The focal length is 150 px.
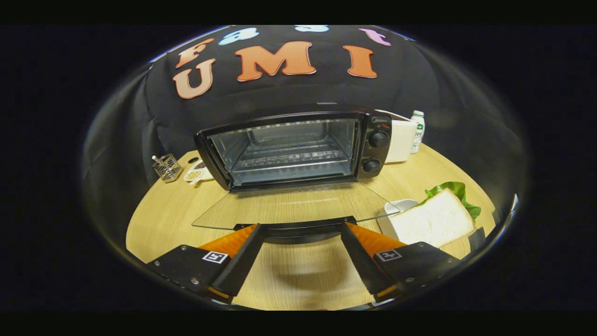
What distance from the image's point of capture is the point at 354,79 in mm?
551

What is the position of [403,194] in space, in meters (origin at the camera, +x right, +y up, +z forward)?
(0.235, -0.054, 0.298)

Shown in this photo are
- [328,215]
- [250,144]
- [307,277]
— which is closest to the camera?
[307,277]

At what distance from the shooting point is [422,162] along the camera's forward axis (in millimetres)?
389

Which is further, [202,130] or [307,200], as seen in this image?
[307,200]

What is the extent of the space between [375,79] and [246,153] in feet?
2.322

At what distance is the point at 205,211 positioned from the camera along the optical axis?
31.8cm

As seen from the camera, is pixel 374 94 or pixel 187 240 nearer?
pixel 187 240

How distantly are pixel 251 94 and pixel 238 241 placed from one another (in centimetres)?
71.6

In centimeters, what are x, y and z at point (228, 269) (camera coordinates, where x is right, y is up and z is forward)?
(-4.5, -6.6, 6.6)

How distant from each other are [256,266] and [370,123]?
343 millimetres

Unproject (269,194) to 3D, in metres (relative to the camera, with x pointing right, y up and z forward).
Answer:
(-0.075, -0.053, 0.343)

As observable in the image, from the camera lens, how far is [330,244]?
22.9 centimetres

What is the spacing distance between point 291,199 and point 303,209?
0.041 meters

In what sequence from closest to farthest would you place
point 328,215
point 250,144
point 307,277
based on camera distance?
1. point 307,277
2. point 328,215
3. point 250,144

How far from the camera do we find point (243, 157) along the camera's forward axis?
389 mm

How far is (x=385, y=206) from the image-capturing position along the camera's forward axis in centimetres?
22.2

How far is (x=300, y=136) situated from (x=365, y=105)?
44.0 cm

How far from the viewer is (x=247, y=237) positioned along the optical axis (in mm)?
118

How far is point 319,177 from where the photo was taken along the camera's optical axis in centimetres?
32.5

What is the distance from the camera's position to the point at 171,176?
17.27 inches

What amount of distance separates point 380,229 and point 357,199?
92 mm

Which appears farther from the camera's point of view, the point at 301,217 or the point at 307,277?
the point at 301,217
